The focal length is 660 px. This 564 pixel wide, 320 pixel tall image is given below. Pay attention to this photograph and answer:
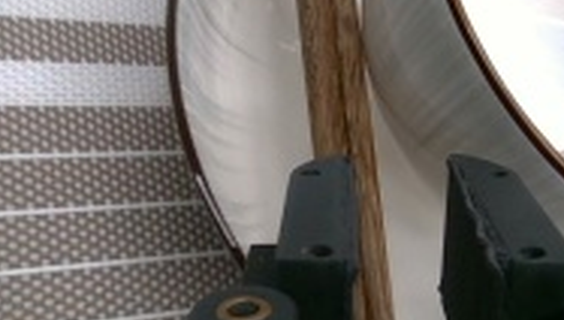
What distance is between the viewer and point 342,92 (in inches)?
4.79

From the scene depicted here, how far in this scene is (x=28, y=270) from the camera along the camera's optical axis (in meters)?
0.14

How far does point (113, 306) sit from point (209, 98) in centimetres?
4.9

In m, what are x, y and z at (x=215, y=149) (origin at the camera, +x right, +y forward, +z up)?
(-0.013, 0.140, 0.002)

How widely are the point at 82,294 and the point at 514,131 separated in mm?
93

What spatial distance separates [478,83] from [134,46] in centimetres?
9.3

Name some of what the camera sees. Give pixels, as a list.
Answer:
- chopsticks (339,89)

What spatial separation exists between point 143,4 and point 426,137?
0.09 m

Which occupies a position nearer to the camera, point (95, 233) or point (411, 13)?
point (411, 13)

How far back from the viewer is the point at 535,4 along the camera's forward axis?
0.552 feet

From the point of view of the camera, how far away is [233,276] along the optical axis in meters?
0.15

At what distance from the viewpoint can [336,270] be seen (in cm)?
7.5

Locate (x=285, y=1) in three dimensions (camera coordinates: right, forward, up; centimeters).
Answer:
(0.2, 17.6, 4.1)

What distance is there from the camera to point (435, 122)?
0.12m

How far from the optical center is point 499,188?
0.09 m

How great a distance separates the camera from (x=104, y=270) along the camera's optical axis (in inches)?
5.68
